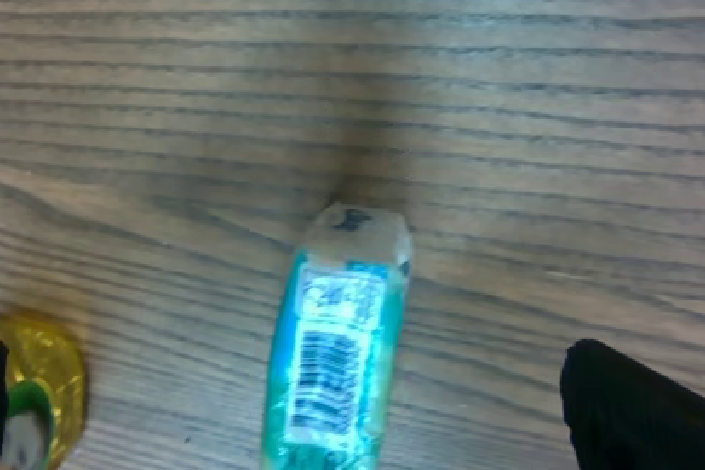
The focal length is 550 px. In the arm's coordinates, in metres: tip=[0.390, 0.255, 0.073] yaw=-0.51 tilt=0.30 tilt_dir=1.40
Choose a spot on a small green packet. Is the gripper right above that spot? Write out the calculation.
Small green packet: at (339, 324)
Where the gripper would land: (310, 305)
Offset right in the picture ≈ 0.006 m
Offset up in the picture ≈ -0.005 m
Picture right, in the arm's axes = (cos(yaw), sin(yaw)) = (cos(-0.51), sin(-0.51)) = (0.873, -0.488)
Picture up, in the arm's axes = (-sin(yaw), cos(yaw)) = (0.488, 0.873)
Move = offset right * picture right + offset up * picture up = 0.006 * (0.873, -0.488) + (-0.005) * (0.488, 0.873) = (0.003, -0.007) m
Goal = tip + move = (0.390, 0.255) + (0.003, -0.007) = (0.393, 0.248) m
Length of the move = sqrt(0.003^2 + (-0.007)^2) = 0.008 m
Lined up (within 0.02 m)? 0.008 < 0.02, so yes
